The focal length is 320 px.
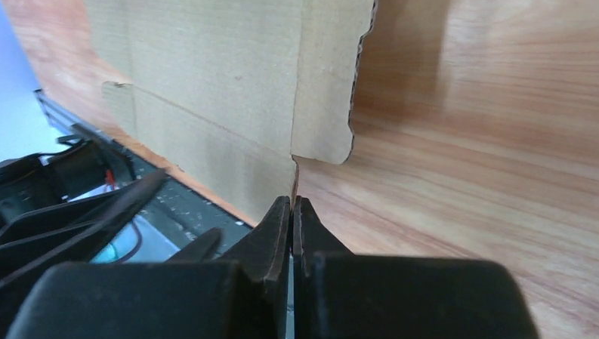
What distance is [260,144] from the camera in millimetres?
180

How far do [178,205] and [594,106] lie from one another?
335 millimetres

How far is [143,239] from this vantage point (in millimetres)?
501

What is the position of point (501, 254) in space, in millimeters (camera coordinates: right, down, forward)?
(79, 33, 129)

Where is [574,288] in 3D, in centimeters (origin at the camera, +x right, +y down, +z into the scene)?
(9.7, 4.2, 11.7)

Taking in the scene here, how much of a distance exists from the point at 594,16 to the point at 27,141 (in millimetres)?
828

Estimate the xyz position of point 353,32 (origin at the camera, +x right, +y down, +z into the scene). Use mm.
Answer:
(20, -52, 122)

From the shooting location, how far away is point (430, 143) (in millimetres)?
127

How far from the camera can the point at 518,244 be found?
122 mm

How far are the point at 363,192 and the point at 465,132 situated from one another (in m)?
0.059

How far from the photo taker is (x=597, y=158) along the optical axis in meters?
0.095

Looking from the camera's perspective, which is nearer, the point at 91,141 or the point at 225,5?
the point at 225,5

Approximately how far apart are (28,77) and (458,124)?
75.6 centimetres

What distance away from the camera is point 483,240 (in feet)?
0.432

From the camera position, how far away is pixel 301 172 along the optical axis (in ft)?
0.617

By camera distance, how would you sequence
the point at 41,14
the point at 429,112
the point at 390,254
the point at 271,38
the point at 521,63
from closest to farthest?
the point at 521,63 < the point at 429,112 < the point at 271,38 < the point at 390,254 < the point at 41,14

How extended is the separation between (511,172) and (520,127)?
0.017m

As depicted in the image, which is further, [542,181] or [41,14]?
[41,14]

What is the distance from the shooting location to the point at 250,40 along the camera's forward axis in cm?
15.7

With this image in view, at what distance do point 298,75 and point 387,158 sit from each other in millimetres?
55

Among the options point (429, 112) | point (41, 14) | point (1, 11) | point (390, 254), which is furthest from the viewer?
point (1, 11)

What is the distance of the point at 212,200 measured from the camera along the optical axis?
288 mm

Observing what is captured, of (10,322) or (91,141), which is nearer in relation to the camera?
(10,322)
